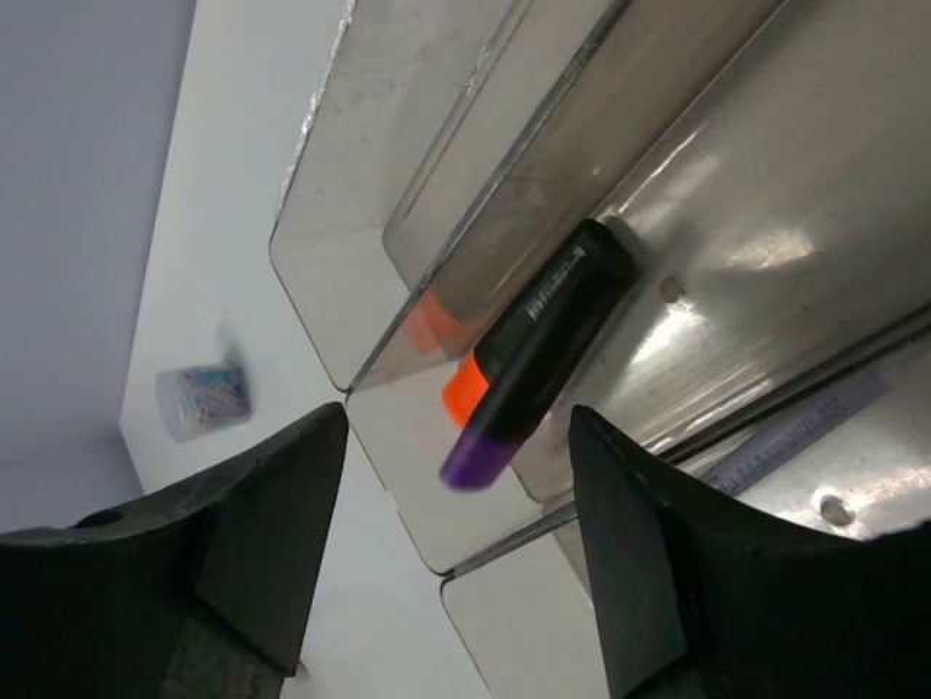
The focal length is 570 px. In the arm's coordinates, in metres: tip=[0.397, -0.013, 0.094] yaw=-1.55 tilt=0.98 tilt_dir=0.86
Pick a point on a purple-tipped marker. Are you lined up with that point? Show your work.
Purple-tipped marker: at (546, 351)
Spot straight below the gripper: (627, 358)
Gap right in the picture ≈ -0.022 m
Gap up in the picture ≈ 0.001 m
Picture right, in the arm's axes = (cos(yaw), sin(yaw)) = (cos(-1.55), sin(-1.55)) = (0.021, -1.000)
Picture up, in the arm's axes = (-sin(yaw), cos(yaw)) = (1.000, 0.021)
Move = gap right × picture right + gap up × picture up = -0.022 × (0.021, -1.000) + 0.001 × (1.000, 0.021) = (0.001, 0.022) m
Goal = tip + move = (0.397, -0.013) + (0.001, 0.022) = (0.398, 0.009) m
Length of the move = √(0.001² + 0.022²) = 0.022 m
Lined up (within 0.02 m)? 0.022 ≥ 0.02, so no
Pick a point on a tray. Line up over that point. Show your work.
Tray: at (364, 188)
Spot straight below the gripper: (627, 358)
Gap right in the picture ≈ -0.117 m
Gap up in the picture ≈ 0.055 m
Picture right, in the arm's axes = (cos(yaw), sin(yaw)) = (cos(-1.55), sin(-1.55)) = (0.021, -1.000)
Picture up, in the arm's axes = (-sin(yaw), cos(yaw)) = (1.000, 0.021)
Move = gap right × picture right + gap up × picture up = -0.117 × (0.021, -1.000) + 0.055 × (1.000, 0.021) = (0.053, 0.118) m
Goal = tip + move = (0.397, -0.013) + (0.053, 0.118) = (0.450, 0.105) m
Length of the move = √(0.053² + 0.118²) = 0.129 m
Already lined up (within 0.02 m)? 0.129 ≥ 0.02, so no
